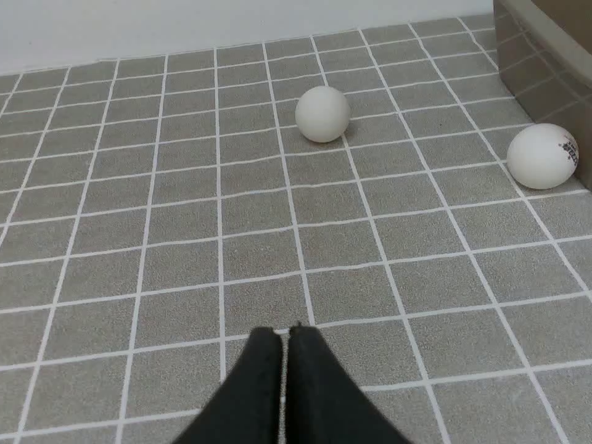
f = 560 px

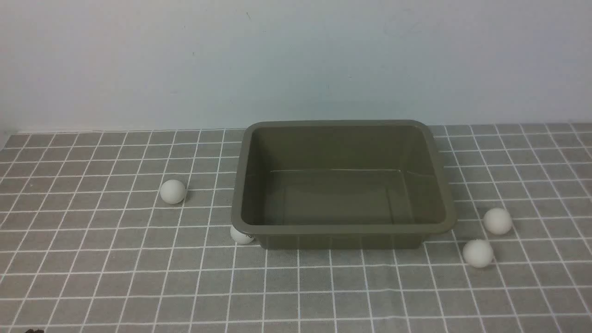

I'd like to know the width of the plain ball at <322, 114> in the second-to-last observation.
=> 40 millimetres
